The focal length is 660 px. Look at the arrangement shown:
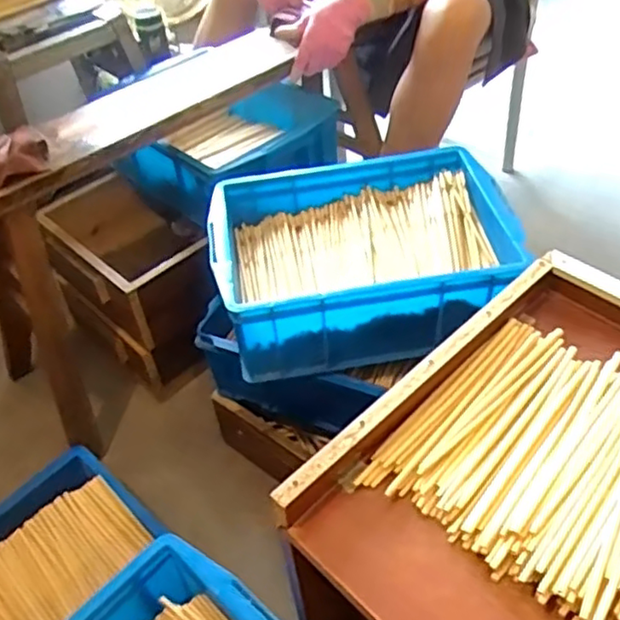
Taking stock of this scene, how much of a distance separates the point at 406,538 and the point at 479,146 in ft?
4.664

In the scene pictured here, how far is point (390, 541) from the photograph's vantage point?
53.9 cm

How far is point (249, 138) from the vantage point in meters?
1.438

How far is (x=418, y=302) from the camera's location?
2.932ft

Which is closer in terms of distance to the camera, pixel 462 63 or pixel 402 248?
pixel 402 248

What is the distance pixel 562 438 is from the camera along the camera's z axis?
1.845 ft

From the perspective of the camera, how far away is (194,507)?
4.004ft

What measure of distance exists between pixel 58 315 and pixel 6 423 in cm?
35.2

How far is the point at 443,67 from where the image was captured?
115.2 cm

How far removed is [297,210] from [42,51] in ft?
2.082

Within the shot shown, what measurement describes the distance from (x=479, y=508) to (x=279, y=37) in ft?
3.034

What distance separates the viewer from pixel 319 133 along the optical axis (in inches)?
47.77

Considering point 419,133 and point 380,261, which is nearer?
point 380,261

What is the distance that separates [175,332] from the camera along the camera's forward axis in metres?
1.232

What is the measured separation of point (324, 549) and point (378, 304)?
40.8 cm

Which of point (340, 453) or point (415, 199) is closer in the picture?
point (340, 453)

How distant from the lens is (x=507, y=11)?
49.57 inches

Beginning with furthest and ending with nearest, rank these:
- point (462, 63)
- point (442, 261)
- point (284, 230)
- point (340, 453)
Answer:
point (462, 63), point (284, 230), point (442, 261), point (340, 453)

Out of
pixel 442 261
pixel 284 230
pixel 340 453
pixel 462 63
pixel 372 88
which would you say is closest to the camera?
pixel 340 453

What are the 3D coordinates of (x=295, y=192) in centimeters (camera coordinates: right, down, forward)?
(-2.4, -18.9, 106.7)

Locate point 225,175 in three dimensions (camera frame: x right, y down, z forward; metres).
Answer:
(-0.140, -0.223, 1.093)

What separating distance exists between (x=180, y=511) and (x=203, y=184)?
595 millimetres

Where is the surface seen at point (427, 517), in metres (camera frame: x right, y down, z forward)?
(0.097, 0.170, 0.543)
